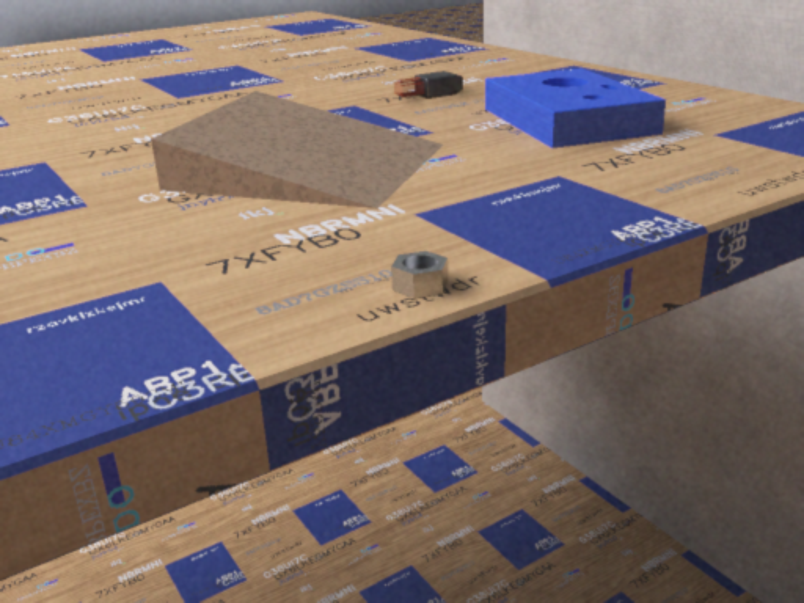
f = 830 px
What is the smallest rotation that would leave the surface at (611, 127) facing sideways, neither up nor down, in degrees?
About 0°.
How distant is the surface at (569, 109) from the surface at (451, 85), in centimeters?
About 12.6 cm.
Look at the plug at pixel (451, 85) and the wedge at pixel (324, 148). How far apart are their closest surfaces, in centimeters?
About 8.3 cm.
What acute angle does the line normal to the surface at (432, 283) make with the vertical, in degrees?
About 90°.
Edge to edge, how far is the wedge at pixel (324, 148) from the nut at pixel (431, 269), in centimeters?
About 6.7 cm.
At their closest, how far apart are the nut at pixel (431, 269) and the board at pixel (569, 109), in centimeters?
About 15.3 cm.
